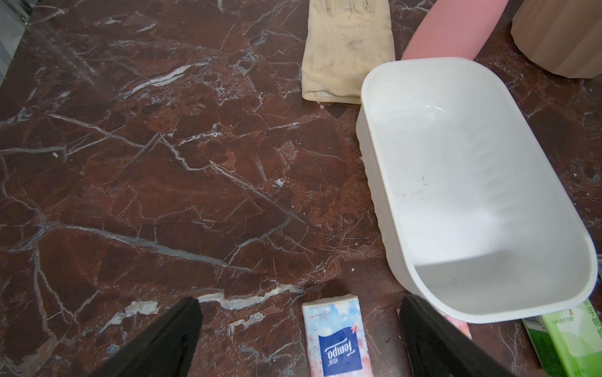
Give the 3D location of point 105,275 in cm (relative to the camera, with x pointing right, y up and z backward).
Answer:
(-20.0, -8.4, -21.7)

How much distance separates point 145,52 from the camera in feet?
1.048

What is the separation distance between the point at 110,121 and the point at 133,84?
61mm

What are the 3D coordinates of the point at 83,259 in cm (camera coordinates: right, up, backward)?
(-22.7, -7.0, -22.1)

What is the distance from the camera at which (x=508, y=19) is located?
14.58 inches

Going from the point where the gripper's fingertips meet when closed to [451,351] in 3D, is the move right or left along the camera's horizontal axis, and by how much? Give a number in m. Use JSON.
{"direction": "right", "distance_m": 0.046}

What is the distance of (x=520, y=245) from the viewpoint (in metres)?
0.224

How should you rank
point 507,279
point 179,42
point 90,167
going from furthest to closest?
point 179,42 → point 90,167 → point 507,279

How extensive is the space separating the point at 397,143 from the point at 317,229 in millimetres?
149

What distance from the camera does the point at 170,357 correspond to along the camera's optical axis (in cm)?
7.7

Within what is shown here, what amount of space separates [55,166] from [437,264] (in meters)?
0.457

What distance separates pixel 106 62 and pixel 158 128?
14.7cm

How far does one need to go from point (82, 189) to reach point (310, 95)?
0.299 meters

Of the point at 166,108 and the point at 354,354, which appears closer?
the point at 354,354

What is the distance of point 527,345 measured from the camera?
207 millimetres

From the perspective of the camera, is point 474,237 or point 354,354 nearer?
point 354,354

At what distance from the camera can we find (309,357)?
17.9 cm

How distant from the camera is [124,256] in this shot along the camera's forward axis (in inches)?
8.79

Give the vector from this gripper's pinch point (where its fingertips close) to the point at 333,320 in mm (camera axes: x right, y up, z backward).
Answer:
(29, -58, -89)

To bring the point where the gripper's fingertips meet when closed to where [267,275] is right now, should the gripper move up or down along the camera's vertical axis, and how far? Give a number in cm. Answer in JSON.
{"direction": "down", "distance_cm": 3.5}

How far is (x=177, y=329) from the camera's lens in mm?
80

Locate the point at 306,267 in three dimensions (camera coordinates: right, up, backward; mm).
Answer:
(8, -79, -225)

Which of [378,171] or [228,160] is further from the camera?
[228,160]

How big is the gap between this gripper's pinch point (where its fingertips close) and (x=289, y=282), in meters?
0.132

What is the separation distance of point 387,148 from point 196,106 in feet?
0.859

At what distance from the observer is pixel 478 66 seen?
24.1cm

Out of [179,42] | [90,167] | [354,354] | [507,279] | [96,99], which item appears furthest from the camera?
[179,42]
